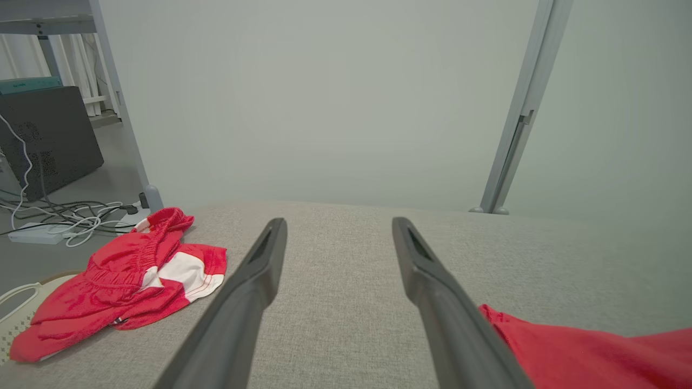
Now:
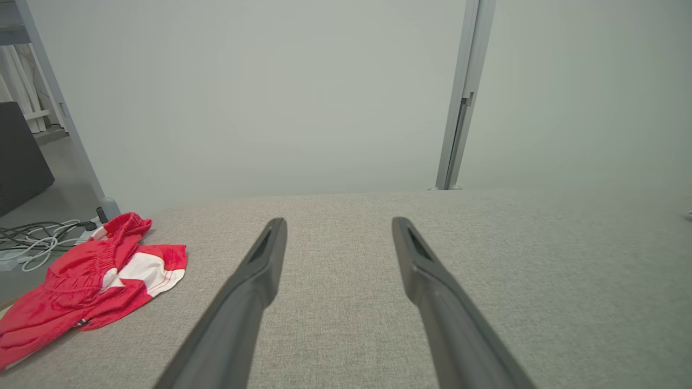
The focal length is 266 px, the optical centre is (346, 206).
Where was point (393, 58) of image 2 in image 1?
[449, 69]
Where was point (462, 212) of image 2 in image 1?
[521, 244]
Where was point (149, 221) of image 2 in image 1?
[191, 218]
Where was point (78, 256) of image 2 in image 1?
[121, 249]
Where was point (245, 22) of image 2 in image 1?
[302, 25]
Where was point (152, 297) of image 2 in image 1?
[190, 302]
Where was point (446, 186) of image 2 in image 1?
[491, 208]
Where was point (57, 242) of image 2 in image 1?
[100, 222]
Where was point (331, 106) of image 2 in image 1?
[378, 114]
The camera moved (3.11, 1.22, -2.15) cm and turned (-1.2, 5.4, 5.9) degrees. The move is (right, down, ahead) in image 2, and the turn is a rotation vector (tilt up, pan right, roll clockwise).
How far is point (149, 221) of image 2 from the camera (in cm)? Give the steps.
Match in image 1: (191, 218)
Lens distortion: small
With the camera's turn undone = (191, 218) rotated by (1.2, -5.4, -5.9) degrees = (158, 231)
Disparity in y = 231 - 221 = 10 px
Pixels from centre = 231 - 206 = 25 px
Depth = (focal length * move down - pixels from centre * move ahead) / disparity = (266 * 1.22 - 25 * (-2.15)) / 10 = (324.52 - (-53.75)) / 10 = 378.27 / 10 = 37.8 cm
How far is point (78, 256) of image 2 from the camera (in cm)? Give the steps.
Match in image 1: (121, 249)
Lens distortion: too large to triangulate
Depth ~ 28.9 cm
